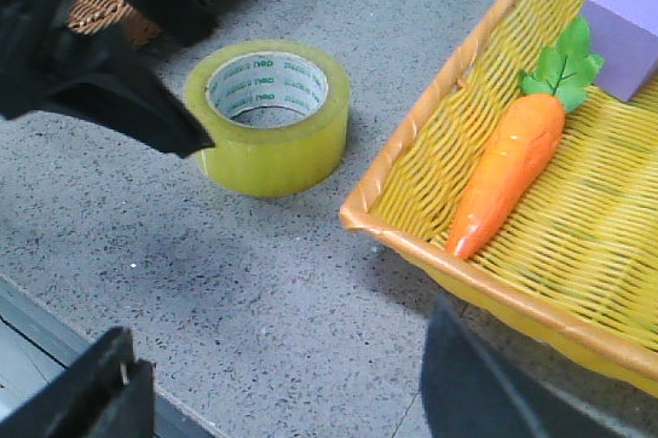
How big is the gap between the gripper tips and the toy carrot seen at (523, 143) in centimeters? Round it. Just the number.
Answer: 29
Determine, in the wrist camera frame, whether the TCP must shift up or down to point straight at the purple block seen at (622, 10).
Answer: up
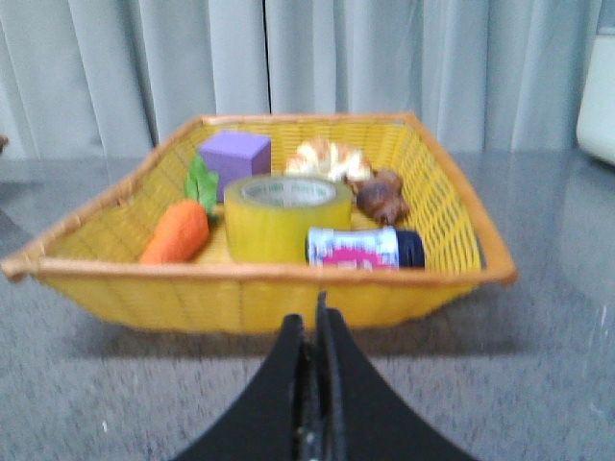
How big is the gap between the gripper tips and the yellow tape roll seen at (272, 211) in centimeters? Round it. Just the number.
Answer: 25
